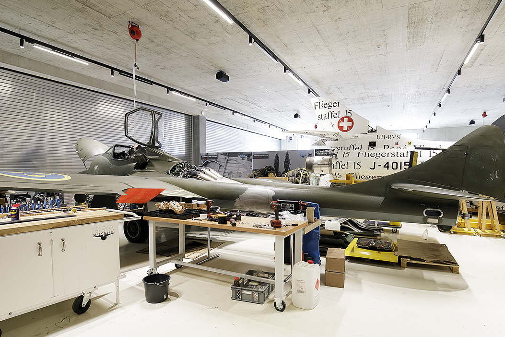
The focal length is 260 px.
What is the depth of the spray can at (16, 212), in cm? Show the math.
Opposite edges: (15, 203), (14, 220)
True span: about 16.3 cm
Span in the image = sqrt((15 - 14)^2 + (220 - 203)^2) = 17 px
Distance from the camera = focal length * true span / span in the image = 260 * 16.3 / 17 = 249.3 cm
